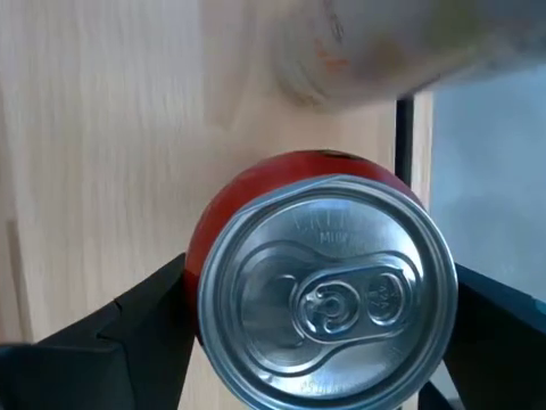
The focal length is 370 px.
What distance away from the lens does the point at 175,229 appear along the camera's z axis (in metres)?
0.196

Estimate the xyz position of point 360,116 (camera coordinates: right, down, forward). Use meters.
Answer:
(0.047, -0.048, 0.198)

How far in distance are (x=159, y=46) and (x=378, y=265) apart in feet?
0.511

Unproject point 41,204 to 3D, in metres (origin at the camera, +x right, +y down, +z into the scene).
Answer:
(-0.115, 0.000, 0.185)

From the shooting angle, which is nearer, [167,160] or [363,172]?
[363,172]

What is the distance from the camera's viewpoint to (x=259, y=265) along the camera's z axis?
3.06 inches

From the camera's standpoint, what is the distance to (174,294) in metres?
0.080

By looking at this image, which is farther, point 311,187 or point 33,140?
point 33,140

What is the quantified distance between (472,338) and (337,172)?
4.6cm

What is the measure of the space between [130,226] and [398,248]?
15.2 cm

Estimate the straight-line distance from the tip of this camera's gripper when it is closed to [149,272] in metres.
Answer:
0.121

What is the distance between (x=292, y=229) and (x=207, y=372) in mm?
168

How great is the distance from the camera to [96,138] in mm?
183

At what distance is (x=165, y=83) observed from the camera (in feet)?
0.601

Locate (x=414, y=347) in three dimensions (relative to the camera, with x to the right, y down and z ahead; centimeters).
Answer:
(3.2, 3.2, 8.1)

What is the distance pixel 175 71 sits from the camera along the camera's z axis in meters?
0.183

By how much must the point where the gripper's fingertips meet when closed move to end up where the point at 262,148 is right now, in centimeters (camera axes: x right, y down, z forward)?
(-1.9, -4.9, 8.6)

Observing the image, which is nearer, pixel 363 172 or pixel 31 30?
pixel 363 172

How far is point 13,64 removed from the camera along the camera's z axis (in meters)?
0.172

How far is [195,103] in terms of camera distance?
0.613ft

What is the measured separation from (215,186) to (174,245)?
0.038m

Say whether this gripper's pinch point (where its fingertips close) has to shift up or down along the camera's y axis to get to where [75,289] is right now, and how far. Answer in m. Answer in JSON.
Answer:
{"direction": "down", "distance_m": 0.025}

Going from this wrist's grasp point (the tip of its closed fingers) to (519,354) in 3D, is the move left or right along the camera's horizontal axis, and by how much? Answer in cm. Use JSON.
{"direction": "right", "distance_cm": 3.0}

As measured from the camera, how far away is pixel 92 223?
0.190 m
